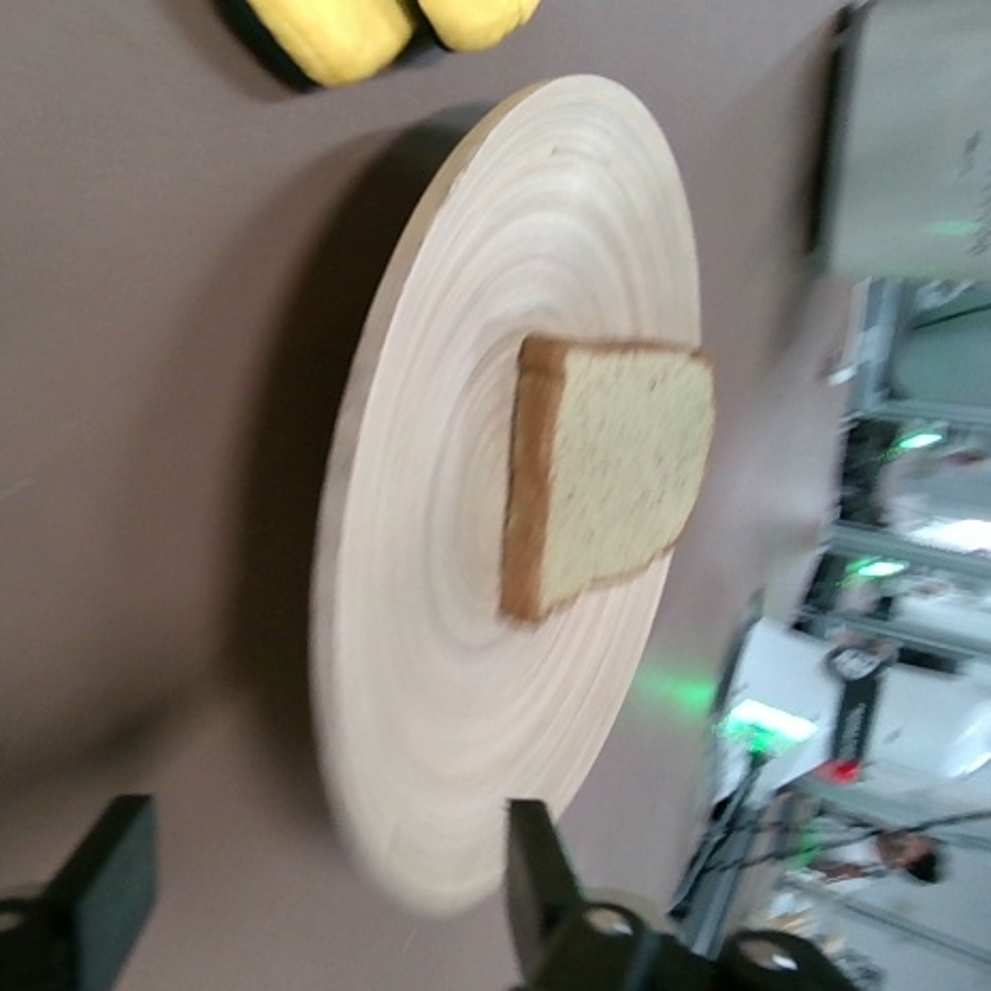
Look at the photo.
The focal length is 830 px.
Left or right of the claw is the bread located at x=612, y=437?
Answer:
Right.
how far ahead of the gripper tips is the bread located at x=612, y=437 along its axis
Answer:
16.4cm.
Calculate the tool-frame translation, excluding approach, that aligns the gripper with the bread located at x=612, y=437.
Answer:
9.9cm right, then 8.0cm up.
